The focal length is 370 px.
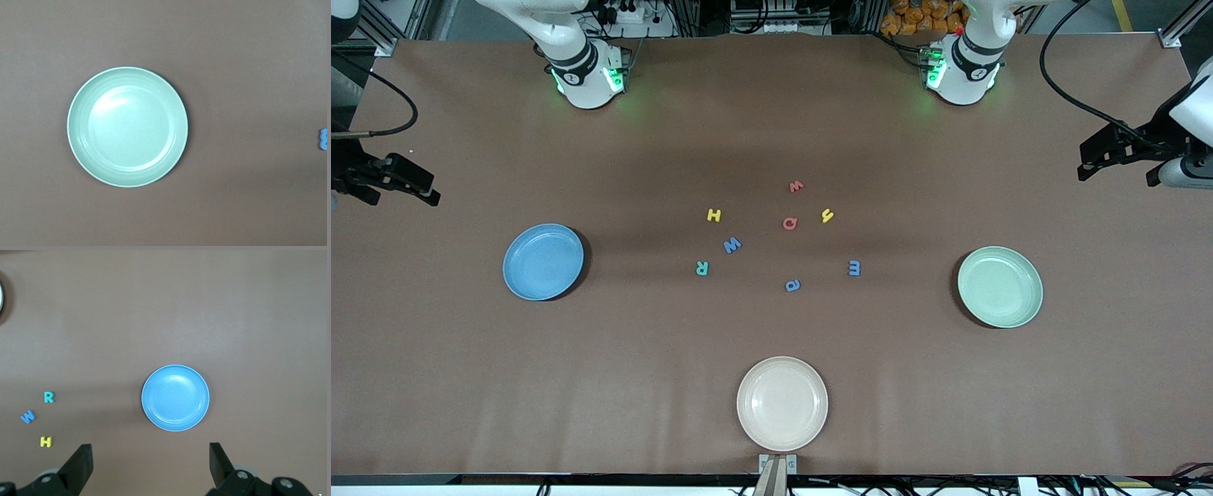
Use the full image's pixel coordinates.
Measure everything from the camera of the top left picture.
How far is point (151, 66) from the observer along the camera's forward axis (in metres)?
0.63

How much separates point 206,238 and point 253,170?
0.15 m

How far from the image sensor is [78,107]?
0.62 m

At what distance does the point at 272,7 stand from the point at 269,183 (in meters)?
0.29

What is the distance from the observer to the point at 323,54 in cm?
62.3

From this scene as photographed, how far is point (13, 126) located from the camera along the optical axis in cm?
63.7

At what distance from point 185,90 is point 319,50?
0.764ft

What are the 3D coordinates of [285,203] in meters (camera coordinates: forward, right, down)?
(0.641, 0.215, 0.142)

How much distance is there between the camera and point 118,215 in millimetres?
645

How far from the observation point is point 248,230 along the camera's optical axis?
0.64 m

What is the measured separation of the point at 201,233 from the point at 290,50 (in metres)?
0.35

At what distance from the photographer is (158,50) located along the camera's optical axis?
626 mm

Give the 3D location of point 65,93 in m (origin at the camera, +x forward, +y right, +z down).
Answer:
(0.633, -0.167, -0.050)

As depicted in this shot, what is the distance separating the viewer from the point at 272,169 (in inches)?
25.07

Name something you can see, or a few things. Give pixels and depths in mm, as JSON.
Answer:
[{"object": "green plate", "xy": [127, 128], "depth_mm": 627}]
